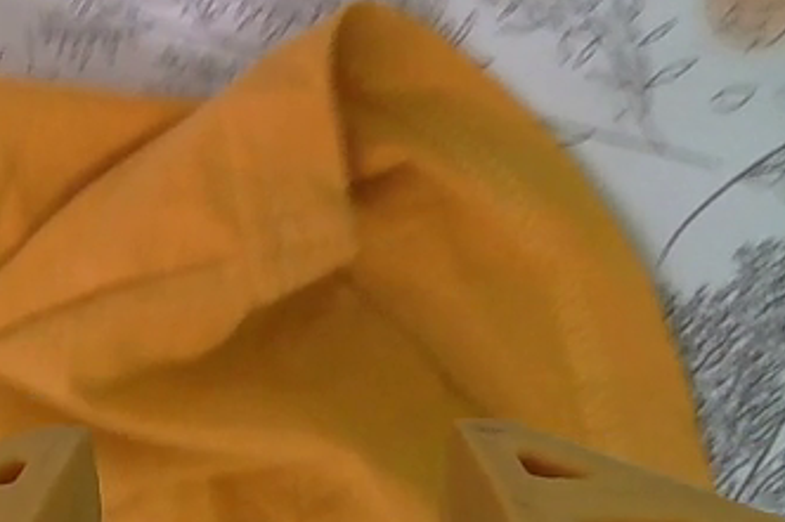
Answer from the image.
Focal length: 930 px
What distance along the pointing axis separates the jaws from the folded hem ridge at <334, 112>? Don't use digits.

four inches

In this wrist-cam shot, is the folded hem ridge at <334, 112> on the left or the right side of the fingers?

right

